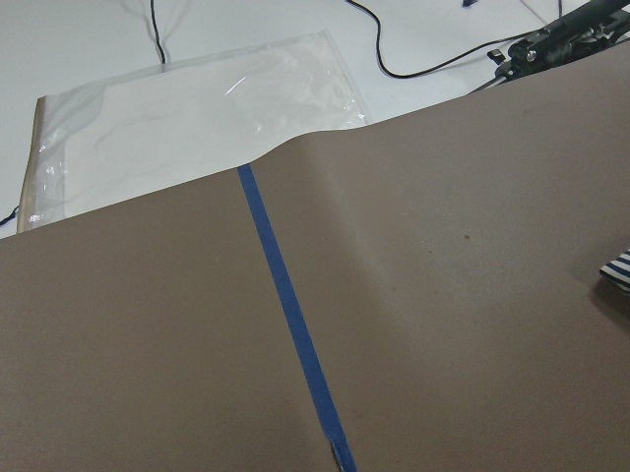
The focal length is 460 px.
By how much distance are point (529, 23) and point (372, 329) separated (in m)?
0.505

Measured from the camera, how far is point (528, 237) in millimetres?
291

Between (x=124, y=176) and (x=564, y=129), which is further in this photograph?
(x=124, y=176)

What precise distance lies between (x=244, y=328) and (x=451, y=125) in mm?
214

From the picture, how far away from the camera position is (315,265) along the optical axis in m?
0.292

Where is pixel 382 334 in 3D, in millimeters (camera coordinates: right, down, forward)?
(39, 56, 265)

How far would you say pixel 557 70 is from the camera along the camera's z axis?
36.7cm

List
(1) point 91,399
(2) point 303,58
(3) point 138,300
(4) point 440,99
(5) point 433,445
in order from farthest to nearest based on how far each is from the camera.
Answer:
1. (2) point 303,58
2. (4) point 440,99
3. (3) point 138,300
4. (1) point 91,399
5. (5) point 433,445

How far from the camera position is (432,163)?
0.328m

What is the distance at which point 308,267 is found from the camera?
29.2 centimetres

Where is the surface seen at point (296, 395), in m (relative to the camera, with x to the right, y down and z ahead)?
(-0.010, 0.086, 0.252)

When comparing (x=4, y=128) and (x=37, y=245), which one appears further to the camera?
(x=4, y=128)

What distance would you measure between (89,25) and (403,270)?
1.993ft

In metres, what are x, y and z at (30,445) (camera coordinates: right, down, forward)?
(-0.156, 0.114, 0.249)

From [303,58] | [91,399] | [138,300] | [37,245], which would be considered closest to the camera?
[91,399]

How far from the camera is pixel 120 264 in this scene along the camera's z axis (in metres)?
0.305

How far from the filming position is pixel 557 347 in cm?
25.3

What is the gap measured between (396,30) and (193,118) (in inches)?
11.07

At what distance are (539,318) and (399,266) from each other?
0.085 metres

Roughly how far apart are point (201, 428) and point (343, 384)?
8.0cm

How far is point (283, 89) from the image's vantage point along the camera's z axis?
53.9 cm

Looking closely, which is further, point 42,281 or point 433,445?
point 42,281

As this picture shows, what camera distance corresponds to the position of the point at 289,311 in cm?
27.7
